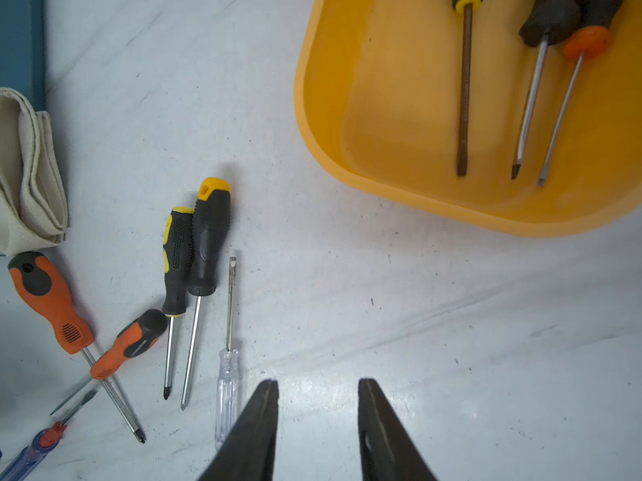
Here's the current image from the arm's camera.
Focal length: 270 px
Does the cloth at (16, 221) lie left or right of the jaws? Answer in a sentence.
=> The lateral correction needed for the cloth at (16, 221) is to the left.
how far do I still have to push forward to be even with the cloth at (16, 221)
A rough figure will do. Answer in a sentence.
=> Along the gripper's pointing direction, the cloth at (16, 221) lies ahead of the fingertips by 0.15 metres.
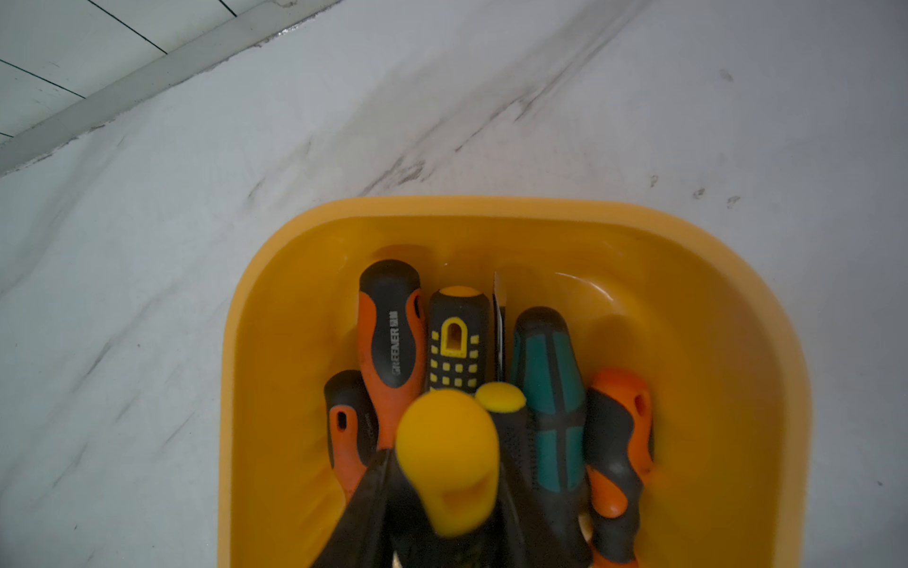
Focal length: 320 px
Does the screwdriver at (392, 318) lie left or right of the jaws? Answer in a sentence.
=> The lateral correction needed for the screwdriver at (392, 318) is to the left.
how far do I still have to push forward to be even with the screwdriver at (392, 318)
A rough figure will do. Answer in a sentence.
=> Along the gripper's pointing direction, the screwdriver at (392, 318) lies ahead of the fingertips by 0.05 metres.
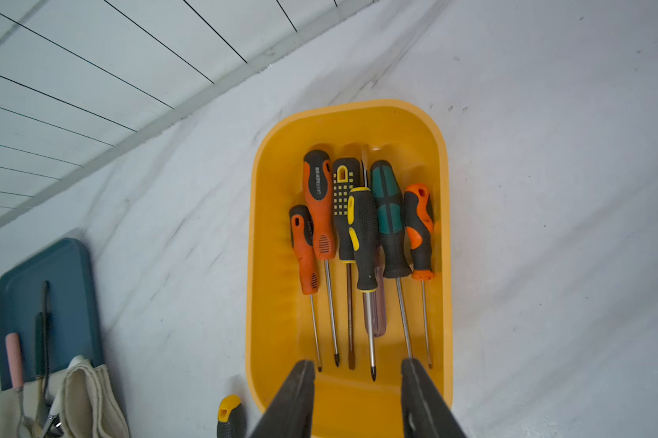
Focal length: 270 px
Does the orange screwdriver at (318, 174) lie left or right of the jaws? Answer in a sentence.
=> The lateral correction needed for the orange screwdriver at (318, 174) is to the left.
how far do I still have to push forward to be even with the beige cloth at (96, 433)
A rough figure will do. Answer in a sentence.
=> Along the gripper's pointing direction, the beige cloth at (96, 433) lies ahead of the fingertips by 0.11 metres.
